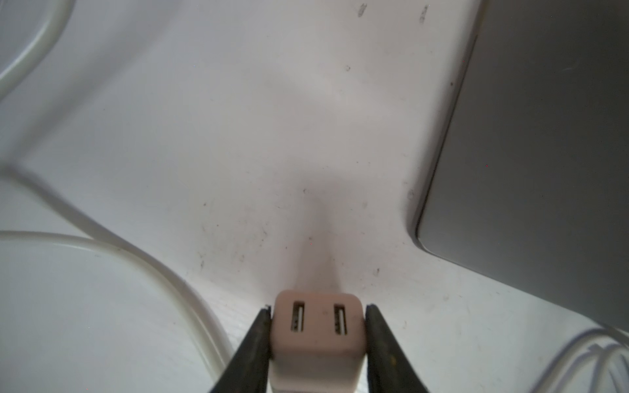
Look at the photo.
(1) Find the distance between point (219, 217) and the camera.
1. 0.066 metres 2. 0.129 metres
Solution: 2. 0.129 metres
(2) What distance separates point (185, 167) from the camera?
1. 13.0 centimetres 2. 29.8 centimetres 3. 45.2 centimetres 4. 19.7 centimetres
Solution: 1. 13.0 centimetres
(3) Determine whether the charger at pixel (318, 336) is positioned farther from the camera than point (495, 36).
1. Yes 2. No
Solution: 2. No
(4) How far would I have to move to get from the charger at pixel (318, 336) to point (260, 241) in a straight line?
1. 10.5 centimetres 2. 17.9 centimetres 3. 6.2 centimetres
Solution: 3. 6.2 centimetres
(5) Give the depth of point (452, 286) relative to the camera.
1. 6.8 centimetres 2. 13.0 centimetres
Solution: 2. 13.0 centimetres
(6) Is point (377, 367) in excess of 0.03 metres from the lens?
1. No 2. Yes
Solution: 2. Yes
